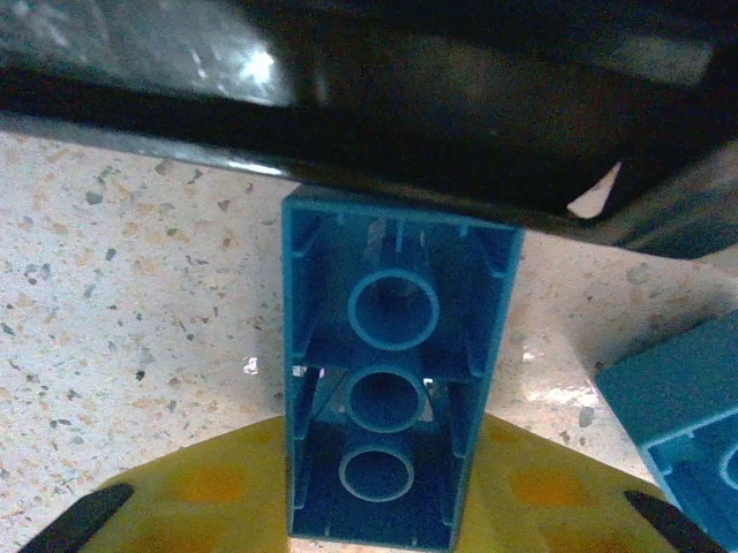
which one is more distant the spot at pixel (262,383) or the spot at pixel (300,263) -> The spot at pixel (262,383).
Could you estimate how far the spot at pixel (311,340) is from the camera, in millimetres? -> 74 millimeters.
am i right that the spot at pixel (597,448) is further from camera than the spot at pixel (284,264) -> Yes.
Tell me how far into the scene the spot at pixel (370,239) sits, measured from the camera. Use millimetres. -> 72 millimeters.
